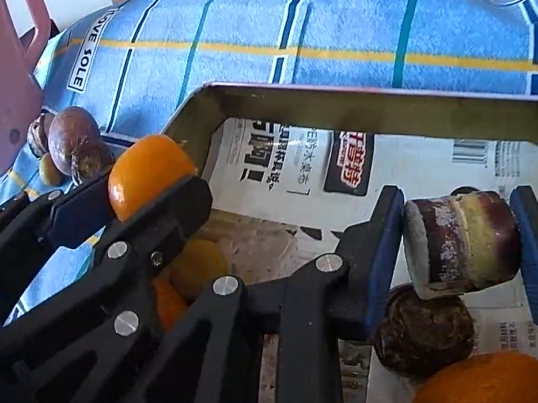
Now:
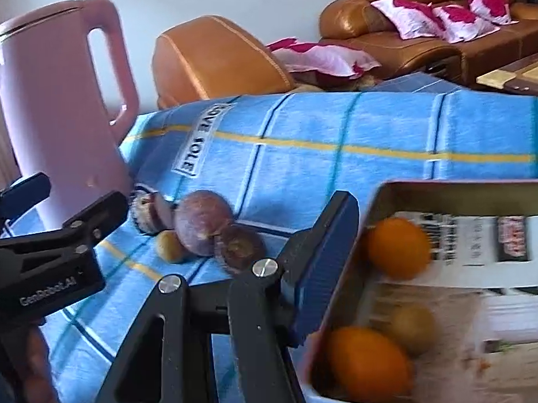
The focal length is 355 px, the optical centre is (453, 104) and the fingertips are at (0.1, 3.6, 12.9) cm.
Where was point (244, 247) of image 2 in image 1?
[93, 165]
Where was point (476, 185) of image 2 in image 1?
[298, 91]
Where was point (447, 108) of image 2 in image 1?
out of view
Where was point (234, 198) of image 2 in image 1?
[106, 110]
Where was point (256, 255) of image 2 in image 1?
[100, 172]
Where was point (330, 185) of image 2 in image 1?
[181, 89]
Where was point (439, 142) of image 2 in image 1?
[289, 34]
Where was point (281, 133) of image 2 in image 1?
[148, 34]
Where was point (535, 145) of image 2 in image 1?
[402, 40]
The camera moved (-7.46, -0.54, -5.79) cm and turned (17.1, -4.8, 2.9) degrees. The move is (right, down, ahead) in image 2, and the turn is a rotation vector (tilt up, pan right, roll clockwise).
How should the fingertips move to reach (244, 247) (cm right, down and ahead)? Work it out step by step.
Match in image 1: (93, 165)
Lens distortion: too large to triangulate
Depth ~ 18.5 cm
Right of the camera ~ -13.4 cm
Down from the camera ~ 9.2 cm
From the fingertips = (right, down, depth) - fingertips = (-13.4, 9.2, 18.5) - (0.1, 3.6, 12.9) = (-13.5, 5.6, 5.6) cm
If I closed now, would that point be between the fingertips? no
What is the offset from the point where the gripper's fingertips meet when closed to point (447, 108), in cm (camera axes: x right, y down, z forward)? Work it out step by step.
Match in image 1: out of view, so can't triangulate
Depth ~ 29.0 cm
Right of the camera = (x - centre x) * depth / focal length = (447 - 453) * 29.0 / 355 = -0.5 cm
Down from the camera = (y - centre y) * depth / focal length = (108 - 104) * 29.0 / 355 = 0.3 cm
From the fingertips = (right, down, depth) - fingertips = (-0.5, 0.3, 29.0) - (0.1, 3.6, 12.9) = (-0.6, -3.3, 16.1) cm
If I closed now, would that point be between the fingertips? no
